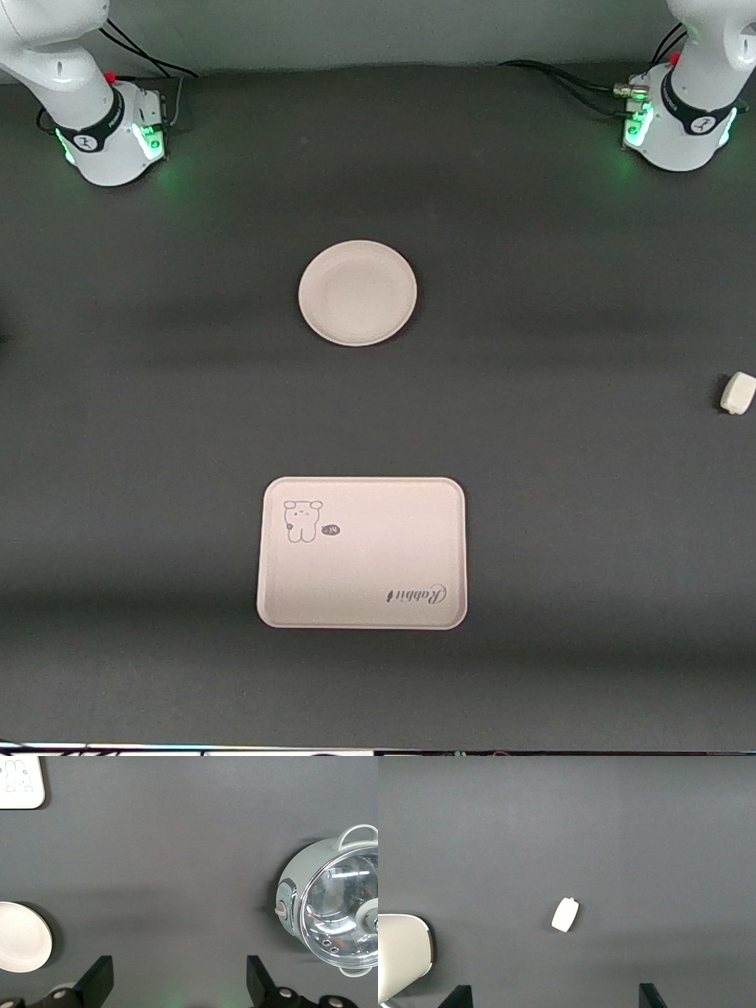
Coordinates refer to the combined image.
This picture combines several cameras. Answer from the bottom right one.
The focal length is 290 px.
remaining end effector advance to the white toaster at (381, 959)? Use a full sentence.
The fingertips would draw even with the white toaster at (381, 959) after a forward move of 28cm.
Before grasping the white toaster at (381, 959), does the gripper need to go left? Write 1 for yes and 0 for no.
1
